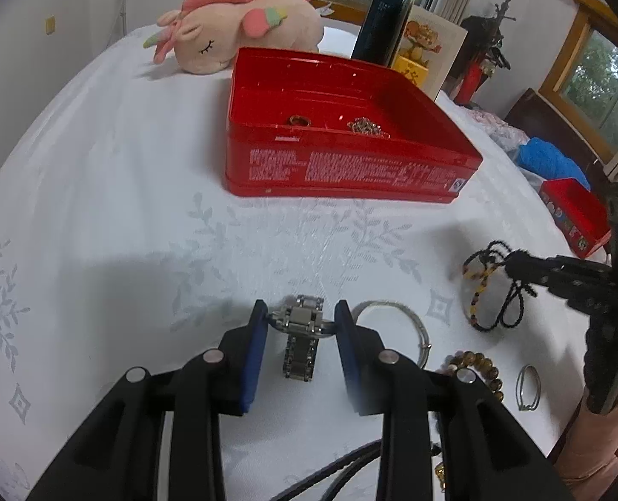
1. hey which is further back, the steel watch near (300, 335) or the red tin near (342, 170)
The red tin.
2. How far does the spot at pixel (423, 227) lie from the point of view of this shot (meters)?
0.232 meters.
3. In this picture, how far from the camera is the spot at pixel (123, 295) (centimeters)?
14.1 centimeters.
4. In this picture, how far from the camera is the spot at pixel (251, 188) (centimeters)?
19.9 centimeters.
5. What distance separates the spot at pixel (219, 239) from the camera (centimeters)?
18.0 centimeters.
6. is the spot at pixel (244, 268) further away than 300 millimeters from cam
Nope.
